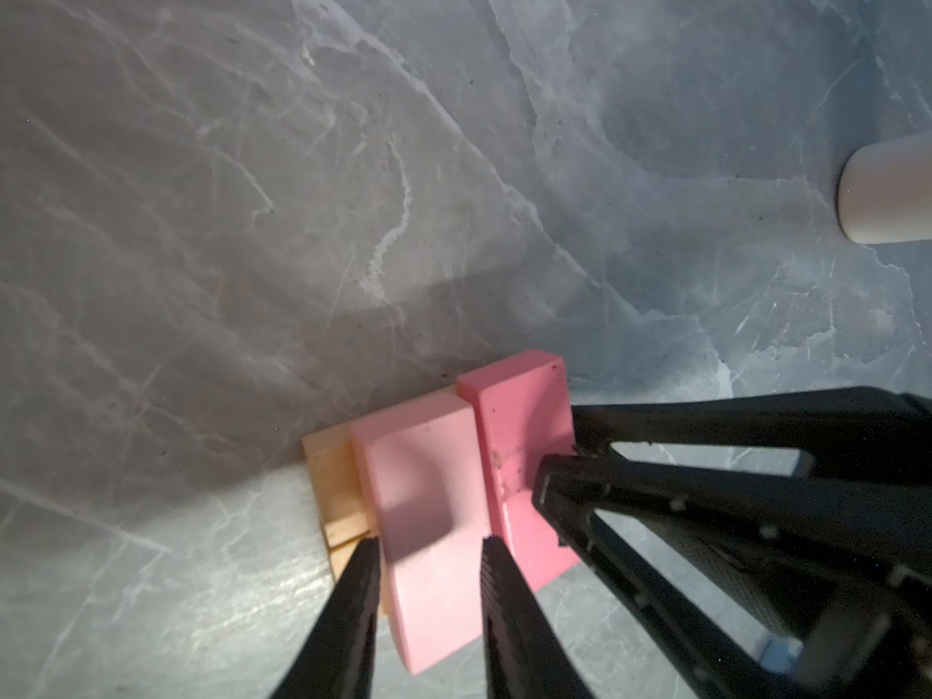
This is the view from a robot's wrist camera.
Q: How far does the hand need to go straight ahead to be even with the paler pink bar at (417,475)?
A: approximately 1.2 cm
